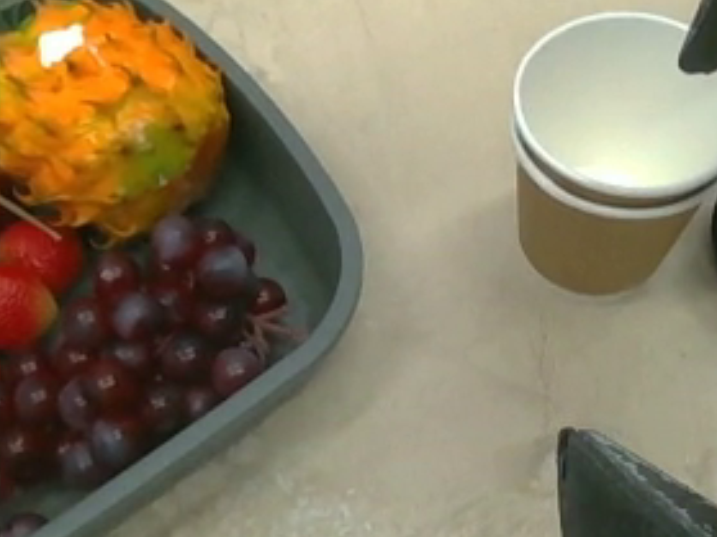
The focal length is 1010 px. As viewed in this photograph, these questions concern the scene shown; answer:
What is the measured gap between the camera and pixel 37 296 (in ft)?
1.373

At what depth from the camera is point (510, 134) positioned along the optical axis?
50.6 cm

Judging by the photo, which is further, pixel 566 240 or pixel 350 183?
pixel 350 183

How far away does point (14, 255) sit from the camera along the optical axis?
1.426 ft

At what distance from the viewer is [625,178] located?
15.56 inches

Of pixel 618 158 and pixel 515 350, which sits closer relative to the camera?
pixel 618 158

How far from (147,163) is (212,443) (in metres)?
0.118

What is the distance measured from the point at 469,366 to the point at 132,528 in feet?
0.522

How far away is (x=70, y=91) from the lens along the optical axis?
40.4cm

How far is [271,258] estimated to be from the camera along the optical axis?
1.535 ft

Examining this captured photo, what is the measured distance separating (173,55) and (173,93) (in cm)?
2.3

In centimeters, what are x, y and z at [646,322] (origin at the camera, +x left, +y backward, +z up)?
(-12.8, -44.9, -2.4)

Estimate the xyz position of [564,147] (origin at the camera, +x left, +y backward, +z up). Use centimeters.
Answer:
(-8.2, -40.4, 4.8)

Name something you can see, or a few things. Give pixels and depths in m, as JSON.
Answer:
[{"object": "fruit tray", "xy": [330, 245], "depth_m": 0.424}]

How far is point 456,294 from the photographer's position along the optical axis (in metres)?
0.461

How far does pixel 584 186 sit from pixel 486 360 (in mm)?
107

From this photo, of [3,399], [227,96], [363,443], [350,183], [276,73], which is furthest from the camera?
[276,73]

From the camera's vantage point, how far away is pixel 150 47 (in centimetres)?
41.5
